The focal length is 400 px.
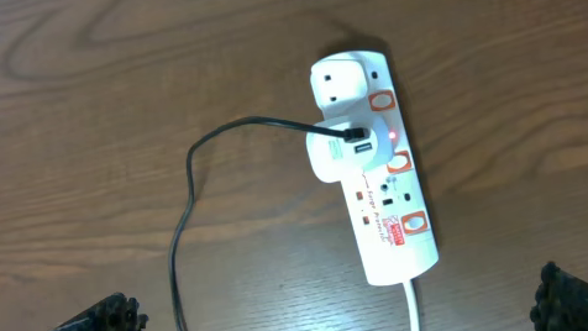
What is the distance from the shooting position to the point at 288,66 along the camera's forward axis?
0.39 metres

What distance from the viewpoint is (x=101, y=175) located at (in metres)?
0.45

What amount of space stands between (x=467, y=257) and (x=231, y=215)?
22.9 centimetres

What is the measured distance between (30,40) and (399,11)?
407 mm

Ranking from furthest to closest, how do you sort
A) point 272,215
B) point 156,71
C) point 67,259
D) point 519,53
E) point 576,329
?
point 67,259
point 156,71
point 272,215
point 519,53
point 576,329

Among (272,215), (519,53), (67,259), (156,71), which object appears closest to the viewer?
(519,53)

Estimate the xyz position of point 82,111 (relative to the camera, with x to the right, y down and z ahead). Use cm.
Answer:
(-23.1, -5.9, 45.3)

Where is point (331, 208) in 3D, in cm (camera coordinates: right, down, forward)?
(3.7, 4.1, 38.3)

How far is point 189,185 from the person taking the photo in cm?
42.0

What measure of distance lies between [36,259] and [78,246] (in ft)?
0.20

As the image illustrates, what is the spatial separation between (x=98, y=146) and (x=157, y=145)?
0.07m

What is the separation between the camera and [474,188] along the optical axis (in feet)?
1.14

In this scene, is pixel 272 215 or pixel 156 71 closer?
pixel 272 215

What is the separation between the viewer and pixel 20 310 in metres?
0.49

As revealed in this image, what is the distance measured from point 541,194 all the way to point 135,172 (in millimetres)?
398

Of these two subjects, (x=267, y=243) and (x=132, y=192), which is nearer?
(x=267, y=243)

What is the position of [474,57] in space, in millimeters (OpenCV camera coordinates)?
(161, -96, 345)

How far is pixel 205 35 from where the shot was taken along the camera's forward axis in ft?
1.35

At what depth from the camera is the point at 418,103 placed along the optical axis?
14.14 inches

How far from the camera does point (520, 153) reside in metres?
0.34

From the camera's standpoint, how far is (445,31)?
0.35 meters

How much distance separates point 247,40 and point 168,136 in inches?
5.07

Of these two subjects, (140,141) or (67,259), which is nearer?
(140,141)
